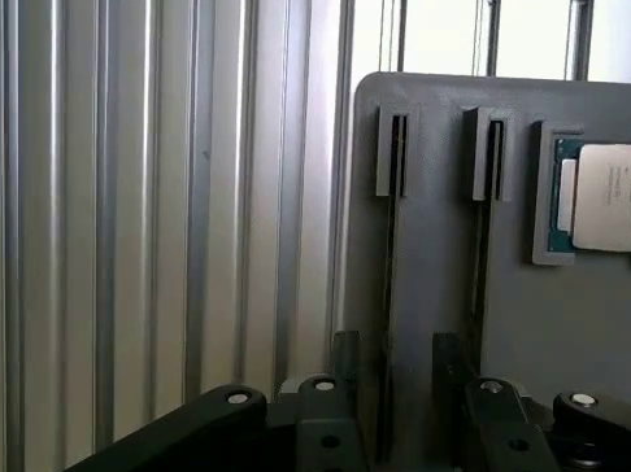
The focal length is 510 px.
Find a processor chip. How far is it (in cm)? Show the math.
Position in the image: (622, 179)
Edge pixels: (619, 251), (628, 144)
Apparent size = sqrt((628 - 619)**2 + (251 - 144)**2) = 107 px
True size ~ 4.2 cm
Distance from the camera = focal length * true size / apparent size = 510 * 4.2 / 107 = 20.0 cm
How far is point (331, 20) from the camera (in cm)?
21.8
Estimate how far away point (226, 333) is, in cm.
22.7
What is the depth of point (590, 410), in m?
0.10
